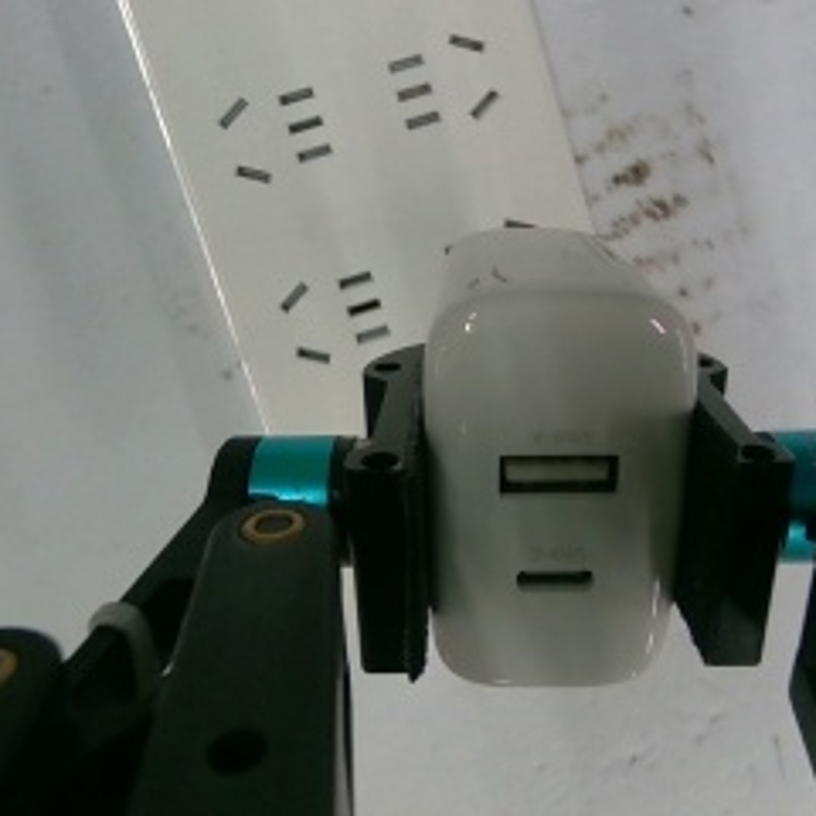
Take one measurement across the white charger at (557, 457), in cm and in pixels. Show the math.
Physical span ≈ 3.2 cm
Opposite edges: (430, 457), (685, 457)
Span in pixels = 685 - 430 = 255 px
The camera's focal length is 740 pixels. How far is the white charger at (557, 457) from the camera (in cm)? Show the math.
Distance from the camera = focal length · physical span / span in pixels = 740 · 3.2 / 255 = 9.3 cm
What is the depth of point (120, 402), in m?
0.195
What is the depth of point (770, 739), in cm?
22.0
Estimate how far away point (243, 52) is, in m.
0.160
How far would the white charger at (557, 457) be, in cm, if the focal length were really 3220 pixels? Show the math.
Distance from the camera = focal length · physical span / span in pixels = 3220 · 3.2 / 255 = 40.4 cm
